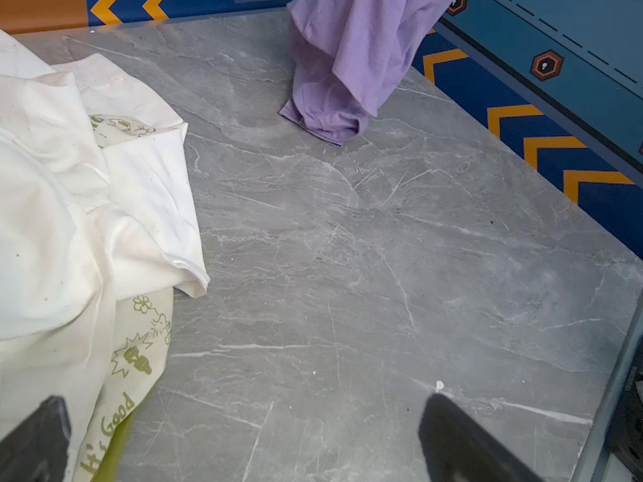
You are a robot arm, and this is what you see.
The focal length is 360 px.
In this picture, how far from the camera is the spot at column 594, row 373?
Estimated at 48.5 centimeters.

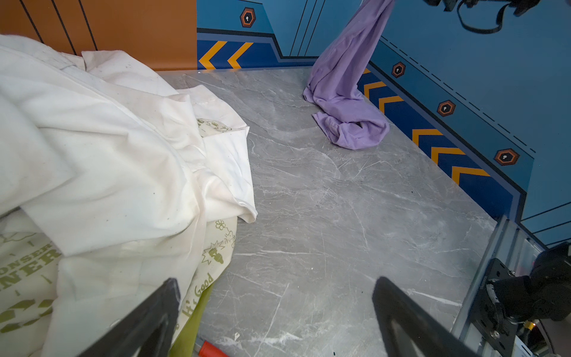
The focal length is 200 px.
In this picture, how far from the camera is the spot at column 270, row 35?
Estimated at 59.9 centimeters.

